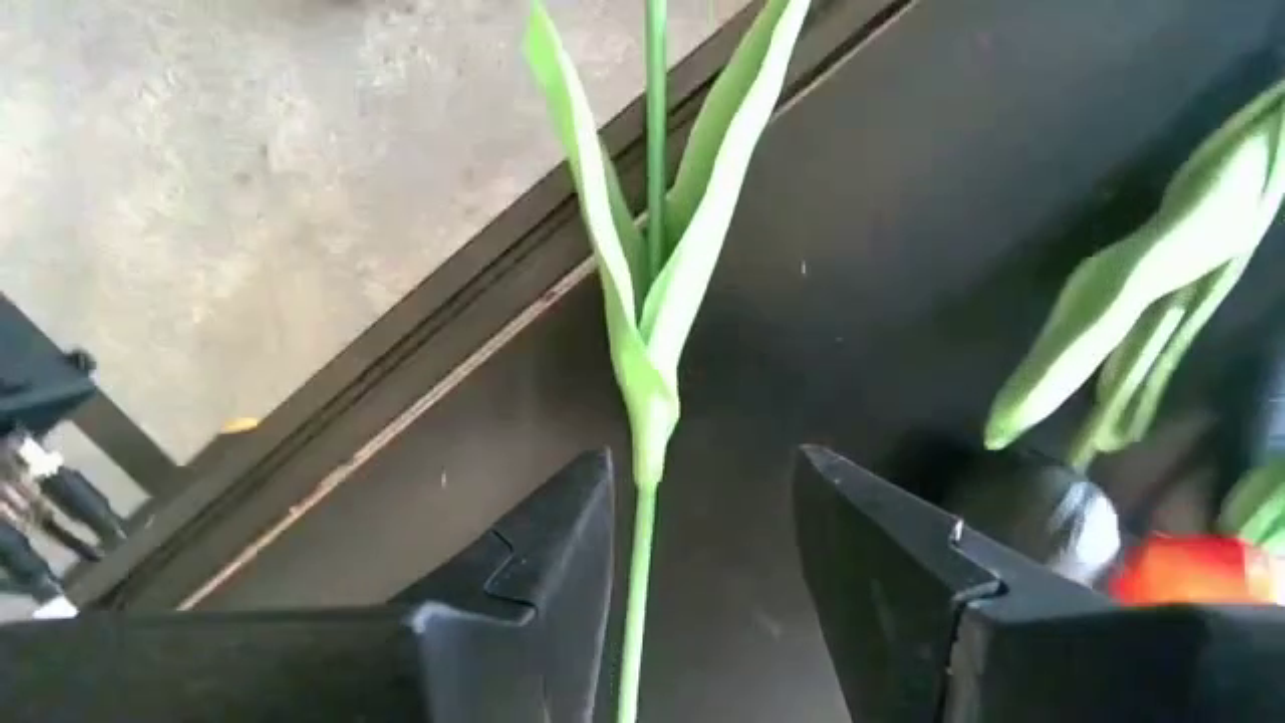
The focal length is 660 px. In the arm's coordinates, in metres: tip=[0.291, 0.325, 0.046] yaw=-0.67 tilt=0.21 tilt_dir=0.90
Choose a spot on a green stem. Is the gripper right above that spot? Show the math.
Green stem: pixel (647, 302)
Going straight down, the gripper lands at: (699, 408)
Error right in the image ≈ -0.013 m
Error up in the image ≈ 0.027 m
Image right, in the arm's axes = (cos(yaw), sin(yaw)) = (cos(-0.67), sin(-0.67)) = (0.784, -0.621)
Image up, in the arm's axes = (-sin(yaw), cos(yaw)) = (0.621, 0.784)
Move = error right × image right + error up × image up = -0.013 × (0.784, -0.621) + 0.027 × (0.621, 0.784) = (0.007, 0.029) m
Target = tip + move = (0.291, 0.325) + (0.007, 0.029) = (0.298, 0.354) m
Length of the move = √(0.007² + 0.029²) = 0.030 m
Lined up (within 0.02 m)? 0.030 ≥ 0.02, so no
